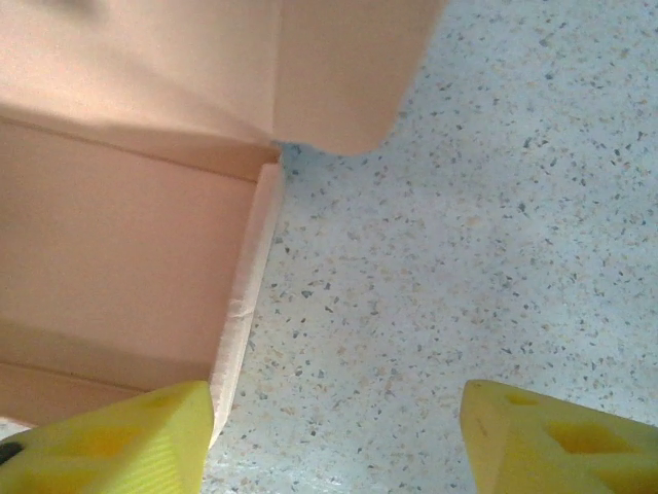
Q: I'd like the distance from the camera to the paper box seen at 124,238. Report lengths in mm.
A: Approx. 174 millimetres
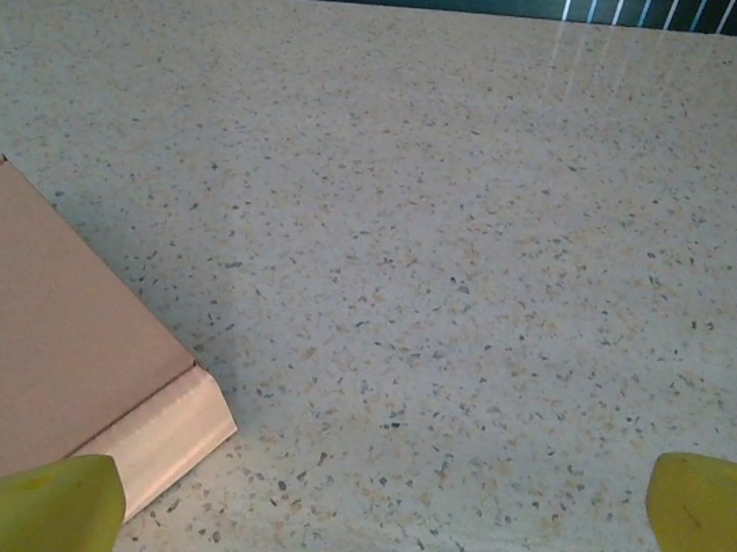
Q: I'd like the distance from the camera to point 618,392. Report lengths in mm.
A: Approx. 195 millimetres
